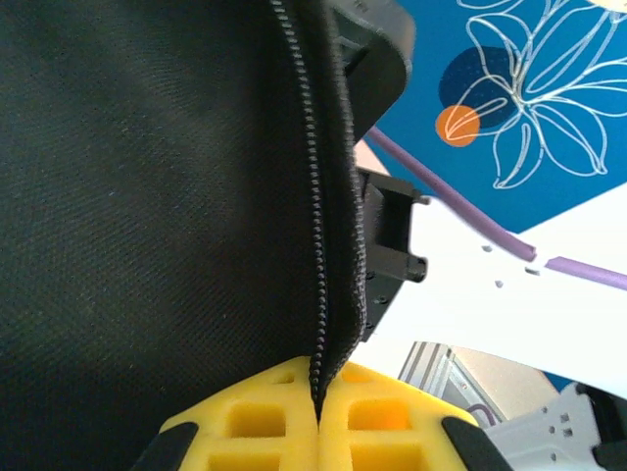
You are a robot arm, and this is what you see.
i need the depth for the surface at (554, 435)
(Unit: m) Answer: 0.299 m, roughly.
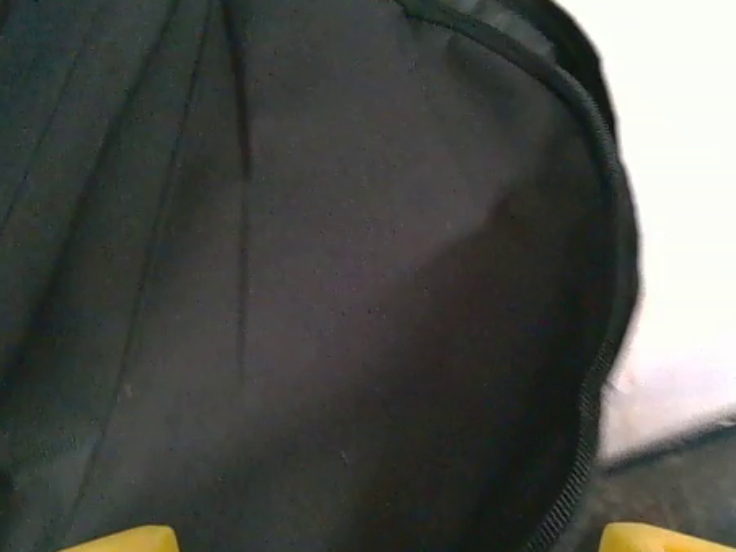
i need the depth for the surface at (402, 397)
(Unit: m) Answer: 0.205 m, roughly.
